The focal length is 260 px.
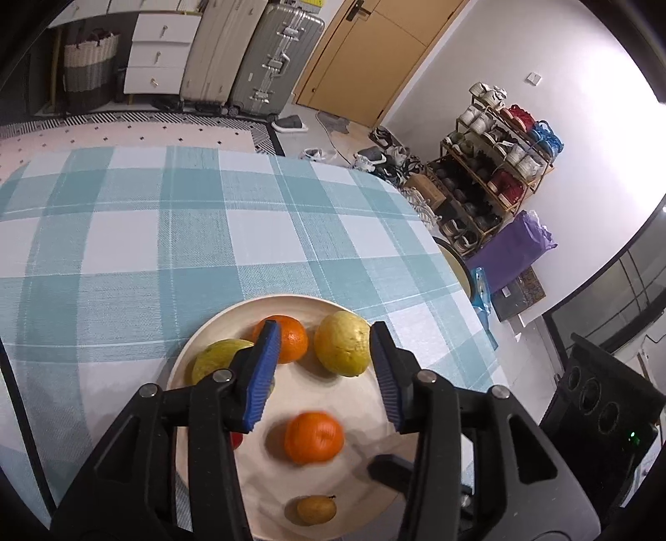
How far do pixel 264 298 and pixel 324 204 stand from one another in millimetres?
223

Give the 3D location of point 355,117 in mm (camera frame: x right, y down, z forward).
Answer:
(306, -1559, 2454)

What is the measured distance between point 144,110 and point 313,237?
5.394 feet

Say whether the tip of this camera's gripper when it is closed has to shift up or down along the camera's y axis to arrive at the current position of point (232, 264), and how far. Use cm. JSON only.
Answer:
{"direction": "up", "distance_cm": 3.2}

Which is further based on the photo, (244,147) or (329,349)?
(244,147)

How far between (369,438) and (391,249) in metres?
0.287

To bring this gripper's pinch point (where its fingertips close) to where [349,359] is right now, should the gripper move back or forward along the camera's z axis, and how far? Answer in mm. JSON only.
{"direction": "forward", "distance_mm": 69}

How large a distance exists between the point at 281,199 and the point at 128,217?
0.207m

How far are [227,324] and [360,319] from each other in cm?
11.3

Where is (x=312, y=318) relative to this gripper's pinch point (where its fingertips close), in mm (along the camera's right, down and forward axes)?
(-13, 20, 109)

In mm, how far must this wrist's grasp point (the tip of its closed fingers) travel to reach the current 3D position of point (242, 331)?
103

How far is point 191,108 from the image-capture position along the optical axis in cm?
123.9

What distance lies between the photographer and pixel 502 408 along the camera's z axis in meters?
0.055

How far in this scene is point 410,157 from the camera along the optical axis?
2121 mm

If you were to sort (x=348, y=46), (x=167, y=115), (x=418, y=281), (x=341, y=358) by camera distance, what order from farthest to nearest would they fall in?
(x=348, y=46) > (x=167, y=115) > (x=418, y=281) > (x=341, y=358)

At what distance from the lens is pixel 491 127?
1.375 m

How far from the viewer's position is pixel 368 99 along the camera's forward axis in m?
2.300

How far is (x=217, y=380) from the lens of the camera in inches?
2.91

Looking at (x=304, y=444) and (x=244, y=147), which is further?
(x=244, y=147)

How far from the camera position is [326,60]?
1.771 meters

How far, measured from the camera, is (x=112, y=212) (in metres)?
0.208

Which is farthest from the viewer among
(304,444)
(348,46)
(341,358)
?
(348,46)

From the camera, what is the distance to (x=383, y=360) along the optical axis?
93 mm

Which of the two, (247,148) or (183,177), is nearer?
(183,177)

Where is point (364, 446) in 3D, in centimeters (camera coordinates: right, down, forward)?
(3.6, 17.6, 19.4)

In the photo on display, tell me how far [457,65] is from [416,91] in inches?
23.22

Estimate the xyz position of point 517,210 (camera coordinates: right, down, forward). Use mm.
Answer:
(1380, -364, 1451)
